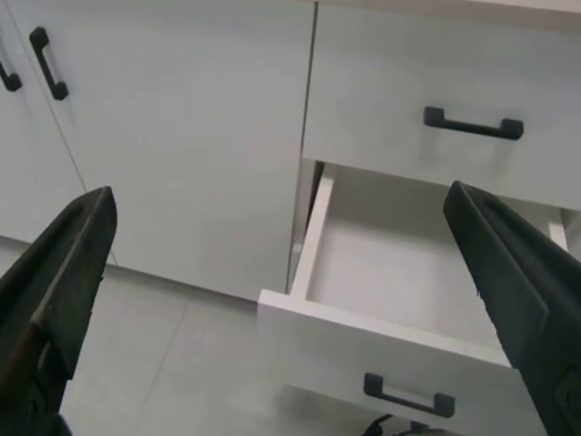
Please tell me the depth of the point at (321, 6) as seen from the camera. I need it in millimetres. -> 454 millimetres
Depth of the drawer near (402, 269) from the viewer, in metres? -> 0.716 metres
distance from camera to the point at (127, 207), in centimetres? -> 76.5 centimetres
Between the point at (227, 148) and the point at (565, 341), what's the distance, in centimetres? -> 56.3 centimetres
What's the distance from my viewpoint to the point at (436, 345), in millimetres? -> 456 millimetres
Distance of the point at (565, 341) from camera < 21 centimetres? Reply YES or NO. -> YES
